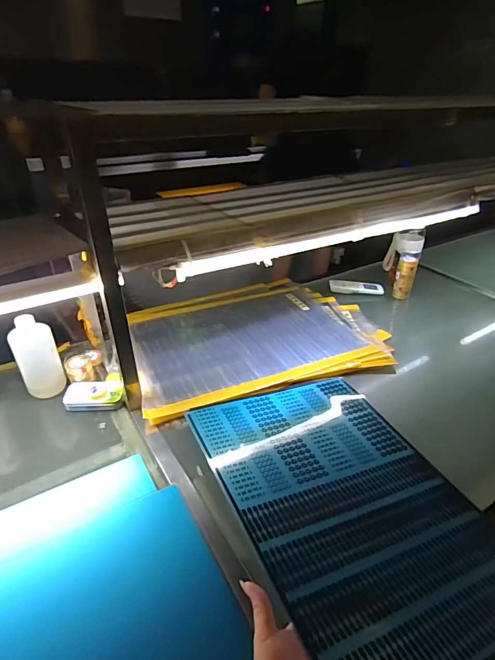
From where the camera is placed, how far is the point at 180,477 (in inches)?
25.79

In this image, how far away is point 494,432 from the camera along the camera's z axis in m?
0.824

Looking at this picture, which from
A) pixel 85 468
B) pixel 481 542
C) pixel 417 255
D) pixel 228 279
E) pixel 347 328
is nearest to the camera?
pixel 481 542

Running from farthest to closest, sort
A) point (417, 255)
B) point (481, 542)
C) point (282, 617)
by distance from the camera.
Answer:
point (417, 255)
point (481, 542)
point (282, 617)

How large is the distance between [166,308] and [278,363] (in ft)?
1.291

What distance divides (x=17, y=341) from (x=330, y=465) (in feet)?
1.972

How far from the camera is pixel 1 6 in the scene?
1.869 meters

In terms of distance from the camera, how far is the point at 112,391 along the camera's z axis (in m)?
0.801

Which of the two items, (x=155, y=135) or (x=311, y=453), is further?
(x=155, y=135)

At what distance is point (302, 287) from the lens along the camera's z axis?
123.5 centimetres

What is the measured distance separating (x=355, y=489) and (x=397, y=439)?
0.513 feet

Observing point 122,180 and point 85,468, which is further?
point 122,180

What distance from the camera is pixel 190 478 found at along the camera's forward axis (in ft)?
2.148

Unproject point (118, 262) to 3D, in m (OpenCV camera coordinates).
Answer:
(-0.203, -0.106, 0.644)

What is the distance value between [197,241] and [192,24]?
6.502ft

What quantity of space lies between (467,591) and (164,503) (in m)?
0.432

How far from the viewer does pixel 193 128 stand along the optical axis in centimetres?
190.4

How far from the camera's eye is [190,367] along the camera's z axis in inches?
35.20

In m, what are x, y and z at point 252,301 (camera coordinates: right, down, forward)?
(0.013, -0.080, 1.153)

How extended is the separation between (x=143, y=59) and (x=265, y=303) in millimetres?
1710

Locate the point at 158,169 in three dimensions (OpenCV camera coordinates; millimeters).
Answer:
(-445, -800, 2058)

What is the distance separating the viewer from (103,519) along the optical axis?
0.615 metres

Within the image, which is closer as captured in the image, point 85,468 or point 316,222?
point 85,468
